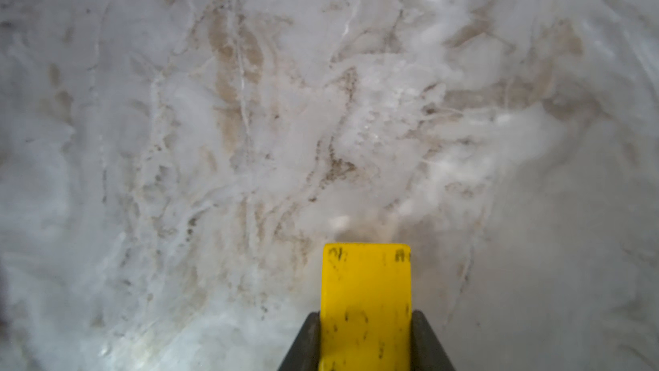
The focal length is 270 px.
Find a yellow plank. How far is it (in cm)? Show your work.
Position in the image: (368, 271)
Endpoints: (321, 329), (409, 329)
Span in pixels = 409 - 321 = 88 px
Real span ≈ 2.8 cm
Distance from the camera = focal length * real span / span in pixels = 270 * 2.8 / 88 = 8.6 cm
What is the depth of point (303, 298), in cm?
10.3
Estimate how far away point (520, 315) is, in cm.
10.5
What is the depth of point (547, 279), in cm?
10.7
